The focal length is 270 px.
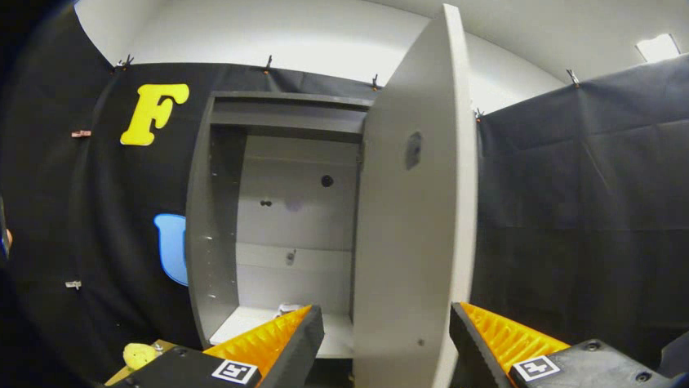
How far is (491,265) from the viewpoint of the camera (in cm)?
94.4

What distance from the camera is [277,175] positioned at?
77.0 cm

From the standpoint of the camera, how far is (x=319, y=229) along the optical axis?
77.7 centimetres

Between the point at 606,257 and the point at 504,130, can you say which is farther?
the point at 504,130

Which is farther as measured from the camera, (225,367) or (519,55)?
(519,55)

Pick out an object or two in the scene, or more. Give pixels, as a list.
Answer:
- shoe [286,310]
- grey cabinet door [415,231]

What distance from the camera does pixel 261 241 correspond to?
748 millimetres

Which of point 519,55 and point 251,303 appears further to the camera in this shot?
point 519,55

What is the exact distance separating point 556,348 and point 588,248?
81.4cm

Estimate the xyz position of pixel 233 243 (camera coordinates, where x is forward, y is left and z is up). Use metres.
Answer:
(0.705, 0.321, -0.156)

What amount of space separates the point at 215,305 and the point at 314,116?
53.8 centimetres

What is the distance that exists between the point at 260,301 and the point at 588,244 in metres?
1.031

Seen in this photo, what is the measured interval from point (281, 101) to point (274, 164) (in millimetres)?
322

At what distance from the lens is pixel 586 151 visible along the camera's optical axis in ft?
1.891

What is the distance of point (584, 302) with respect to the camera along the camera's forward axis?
505mm

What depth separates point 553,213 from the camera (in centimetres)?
69.8

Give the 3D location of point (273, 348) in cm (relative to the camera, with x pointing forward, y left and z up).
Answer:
(9.6, 3.4, -7.6)

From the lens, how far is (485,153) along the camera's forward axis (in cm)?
106.1
